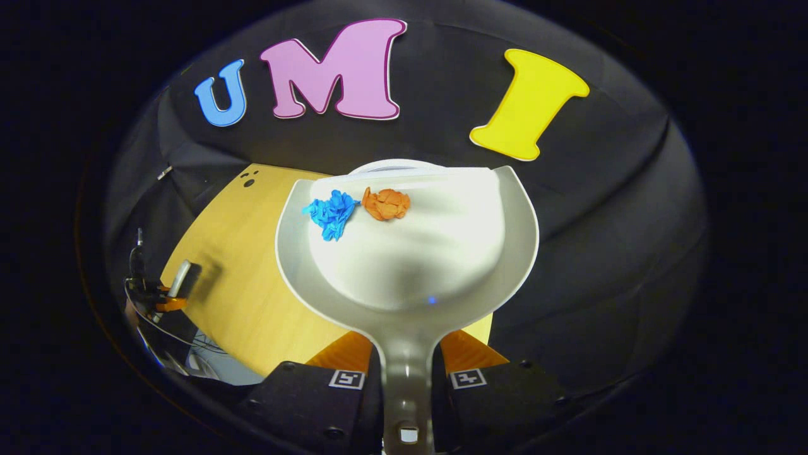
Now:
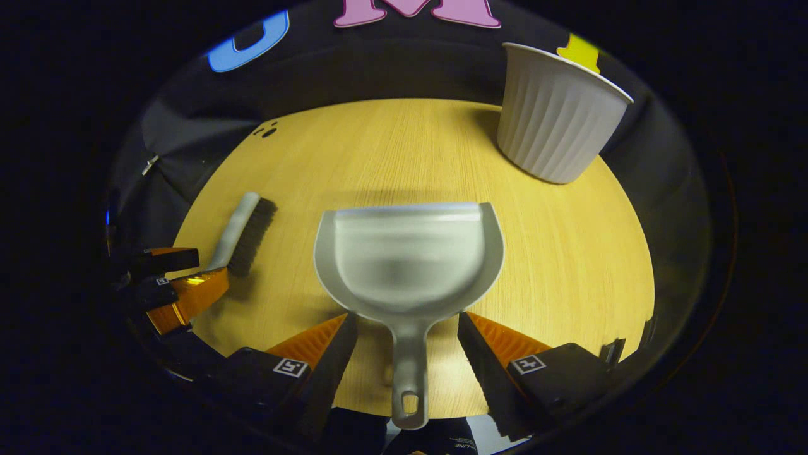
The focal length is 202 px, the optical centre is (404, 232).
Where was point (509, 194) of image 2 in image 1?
hidden
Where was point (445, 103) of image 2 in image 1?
hidden
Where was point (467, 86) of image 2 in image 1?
hidden
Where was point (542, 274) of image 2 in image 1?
hidden
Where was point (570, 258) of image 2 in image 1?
hidden
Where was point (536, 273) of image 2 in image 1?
hidden
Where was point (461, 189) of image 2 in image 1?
hidden
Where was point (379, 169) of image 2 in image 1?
hidden
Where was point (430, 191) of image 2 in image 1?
hidden
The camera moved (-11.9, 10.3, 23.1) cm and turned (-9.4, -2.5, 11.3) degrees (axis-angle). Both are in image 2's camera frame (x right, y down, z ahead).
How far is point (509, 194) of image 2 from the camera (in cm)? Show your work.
Match in image 1: hidden, so can't triangulate
Estimated depth ≈ 25.1 cm
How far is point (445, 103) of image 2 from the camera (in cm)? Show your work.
Match in image 1: hidden, so can't triangulate
Estimated depth ≈ 38.7 cm
